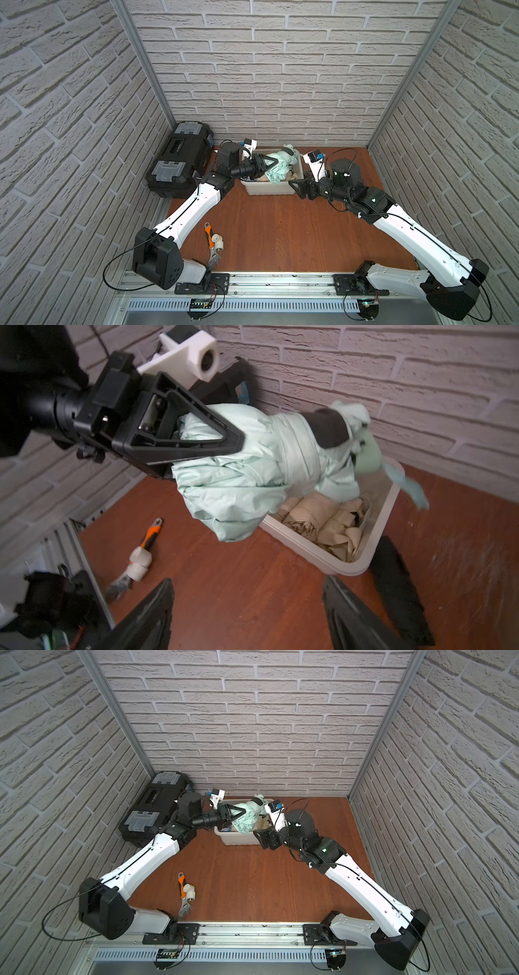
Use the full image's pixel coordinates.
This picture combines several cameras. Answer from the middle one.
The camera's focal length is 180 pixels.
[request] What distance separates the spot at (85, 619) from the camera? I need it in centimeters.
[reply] 39.7cm.
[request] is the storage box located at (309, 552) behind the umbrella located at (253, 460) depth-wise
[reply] Yes.
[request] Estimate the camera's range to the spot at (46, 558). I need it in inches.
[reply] Close to 21.5in.
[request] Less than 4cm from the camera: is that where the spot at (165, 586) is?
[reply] No.
